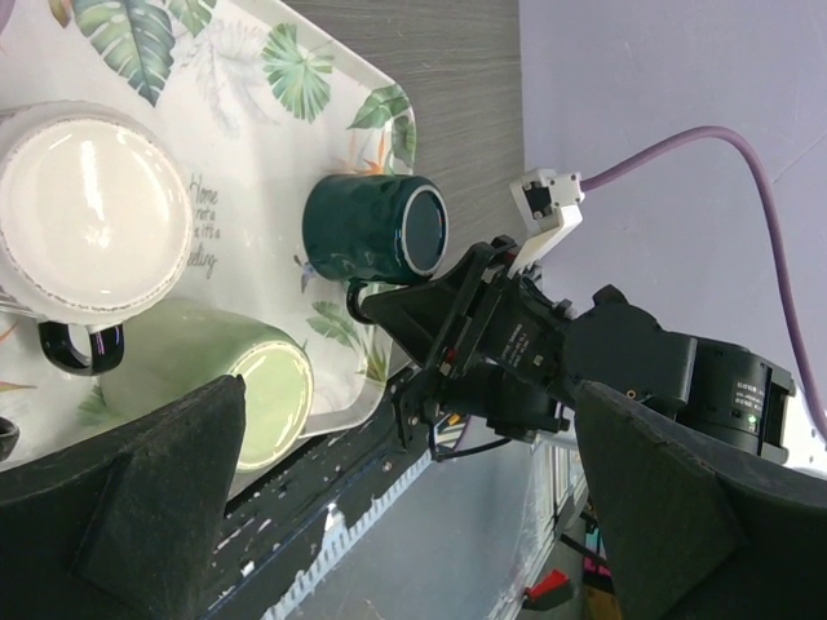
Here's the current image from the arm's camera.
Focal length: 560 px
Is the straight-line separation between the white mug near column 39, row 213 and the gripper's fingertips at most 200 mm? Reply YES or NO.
YES
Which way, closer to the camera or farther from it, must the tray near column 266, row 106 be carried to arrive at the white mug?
closer
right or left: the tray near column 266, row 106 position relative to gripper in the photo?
left
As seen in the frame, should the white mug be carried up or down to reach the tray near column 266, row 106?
up
